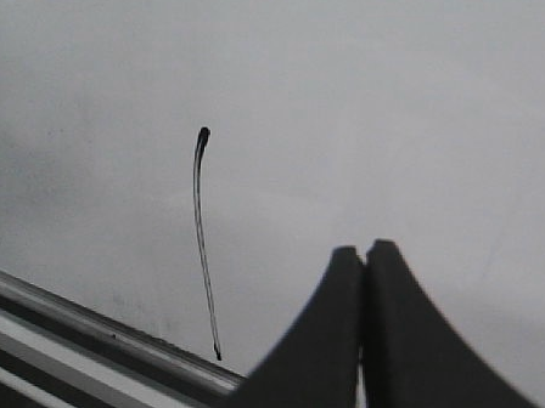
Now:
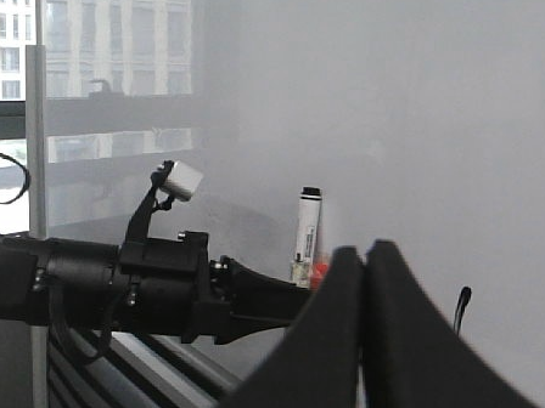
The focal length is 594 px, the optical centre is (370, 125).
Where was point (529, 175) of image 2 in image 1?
[260, 2]
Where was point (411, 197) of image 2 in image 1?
[140, 34]
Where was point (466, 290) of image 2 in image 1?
[204, 131]
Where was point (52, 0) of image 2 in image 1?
out of view
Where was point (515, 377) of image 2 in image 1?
[255, 208]
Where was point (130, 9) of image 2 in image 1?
out of view
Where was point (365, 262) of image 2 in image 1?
on the gripper
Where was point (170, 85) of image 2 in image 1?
out of view
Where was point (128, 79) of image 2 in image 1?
out of view
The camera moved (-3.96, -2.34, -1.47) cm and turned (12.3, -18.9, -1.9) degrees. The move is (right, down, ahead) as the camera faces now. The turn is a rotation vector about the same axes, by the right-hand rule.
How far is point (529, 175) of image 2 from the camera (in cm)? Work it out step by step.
Same point in image 1: (260, 2)
Lens distortion: small
With the camera's turn undone = (260, 2) rotated by (-12.3, 18.9, 1.9) degrees = (461, 132)
Disparity in x = 461 - 529 = -68 px
Pixels from centre = 461 - 370 = 91 px
Depth = (focal length * move right - pixels from centre * move ahead) / disparity = (594 * (-3.96) - 91 * (-1.47)) / (-68) = (-2352.24 - (-133.77)) / (-68) = -2218.47 / (-68) = 32.6 cm
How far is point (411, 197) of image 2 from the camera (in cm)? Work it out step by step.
Same point in image 1: (140, 34)
Lens distortion: small
With the camera's turn undone = (140, 34) rotated by (-12.3, 18.9, 1.9) degrees = (349, 161)
Disparity in x = 349 - 411 = -62 px
Pixels from centre = 349 - 370 = -21 px
Depth = (focal length * move right - pixels from centre * move ahead) / disparity = (594 * (-3.96) - (-21) * (-1.47)) / (-62) = (-2352.24 - 30.87) / (-62) = -2383.11 / (-62) = 38.4 cm
